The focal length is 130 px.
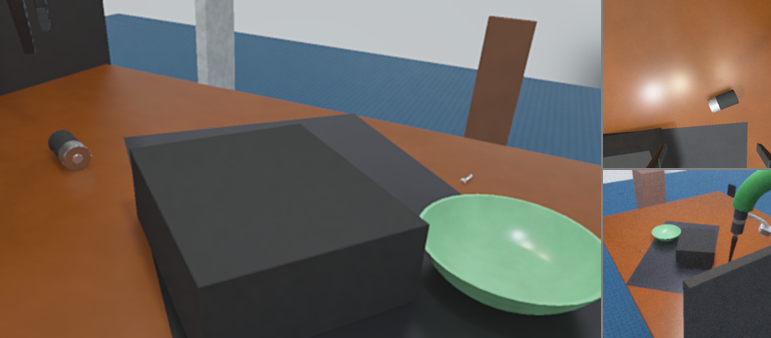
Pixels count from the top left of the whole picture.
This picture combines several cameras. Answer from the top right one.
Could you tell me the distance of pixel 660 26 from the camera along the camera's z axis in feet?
0.868

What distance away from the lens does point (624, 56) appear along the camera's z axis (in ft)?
0.944

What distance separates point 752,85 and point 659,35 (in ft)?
0.744

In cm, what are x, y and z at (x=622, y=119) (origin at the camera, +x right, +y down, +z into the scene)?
(-16.1, 9.1, 32.9)

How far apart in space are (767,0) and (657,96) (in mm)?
295

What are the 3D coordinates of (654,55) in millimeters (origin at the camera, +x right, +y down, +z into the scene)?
(-68, -61, 280)

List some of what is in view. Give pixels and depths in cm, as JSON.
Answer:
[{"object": "box", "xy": [615, 166], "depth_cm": 26.5}, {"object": "battery", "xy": [723, 101], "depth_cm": 25.6}]

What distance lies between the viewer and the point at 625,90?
308 mm

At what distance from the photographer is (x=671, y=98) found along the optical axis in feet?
0.988

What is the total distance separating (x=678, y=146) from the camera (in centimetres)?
33.4

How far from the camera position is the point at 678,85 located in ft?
0.955

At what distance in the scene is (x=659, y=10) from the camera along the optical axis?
25.8 centimetres

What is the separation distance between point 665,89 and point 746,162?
0.982 ft

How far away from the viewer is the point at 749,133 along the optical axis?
30.3 cm
